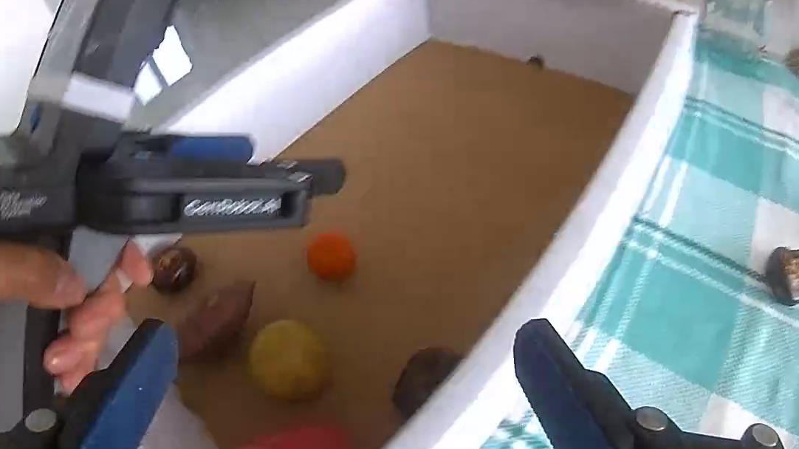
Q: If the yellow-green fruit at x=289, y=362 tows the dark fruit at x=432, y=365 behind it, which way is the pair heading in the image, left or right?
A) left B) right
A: A
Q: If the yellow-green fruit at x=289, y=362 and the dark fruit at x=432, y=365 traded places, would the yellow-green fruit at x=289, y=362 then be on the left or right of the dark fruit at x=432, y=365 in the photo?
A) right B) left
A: A
